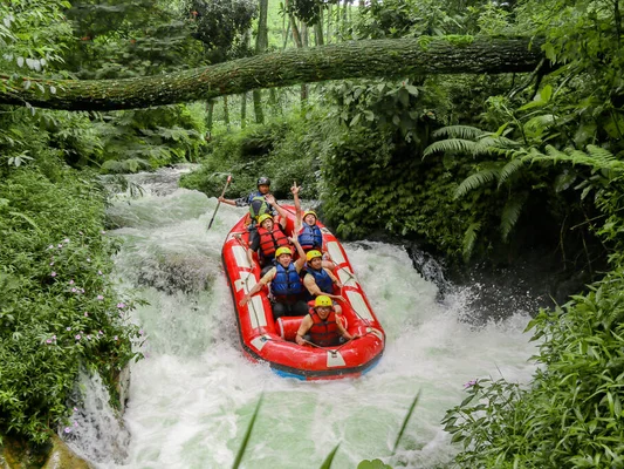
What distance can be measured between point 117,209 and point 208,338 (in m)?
3.64

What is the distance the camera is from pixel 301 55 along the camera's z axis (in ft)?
16.1

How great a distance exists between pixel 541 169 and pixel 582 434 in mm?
3882

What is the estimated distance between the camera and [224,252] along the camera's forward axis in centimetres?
660

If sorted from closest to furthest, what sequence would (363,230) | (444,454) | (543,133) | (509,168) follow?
(444,454) → (543,133) → (509,168) → (363,230)

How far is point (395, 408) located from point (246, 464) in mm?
1499

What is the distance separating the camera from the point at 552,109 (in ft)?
14.7

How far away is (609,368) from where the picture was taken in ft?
7.45

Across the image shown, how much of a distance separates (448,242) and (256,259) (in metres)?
2.62

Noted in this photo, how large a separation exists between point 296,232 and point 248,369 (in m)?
2.19

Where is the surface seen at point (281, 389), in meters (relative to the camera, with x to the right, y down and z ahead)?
(-0.30, 1.53, 4.75)

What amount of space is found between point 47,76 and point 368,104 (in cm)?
393

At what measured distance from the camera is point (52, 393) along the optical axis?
310 cm

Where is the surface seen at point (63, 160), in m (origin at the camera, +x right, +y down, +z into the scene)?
(-3.65, -1.09, 6.97)

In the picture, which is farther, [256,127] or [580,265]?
[256,127]

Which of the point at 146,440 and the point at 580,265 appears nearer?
the point at 146,440

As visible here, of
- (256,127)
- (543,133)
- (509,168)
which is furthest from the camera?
(256,127)

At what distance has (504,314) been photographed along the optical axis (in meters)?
6.02

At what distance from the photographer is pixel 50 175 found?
5911 mm

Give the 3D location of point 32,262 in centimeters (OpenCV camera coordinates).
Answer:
(-229, 23, 387)

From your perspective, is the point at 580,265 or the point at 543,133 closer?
the point at 543,133

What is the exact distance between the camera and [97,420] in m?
3.63

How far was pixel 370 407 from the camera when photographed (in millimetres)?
4499
